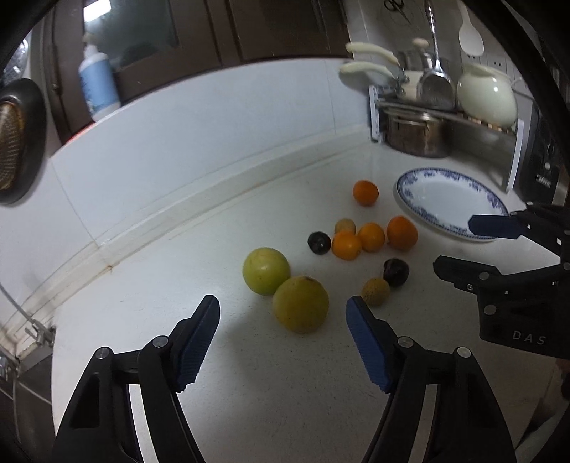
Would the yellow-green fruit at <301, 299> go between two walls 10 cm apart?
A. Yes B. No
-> A. Yes
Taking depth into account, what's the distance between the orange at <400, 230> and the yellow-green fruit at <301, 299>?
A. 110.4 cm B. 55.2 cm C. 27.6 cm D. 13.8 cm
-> D. 13.8 cm
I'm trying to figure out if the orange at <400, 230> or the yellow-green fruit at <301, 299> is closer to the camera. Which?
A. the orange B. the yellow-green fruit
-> B. the yellow-green fruit
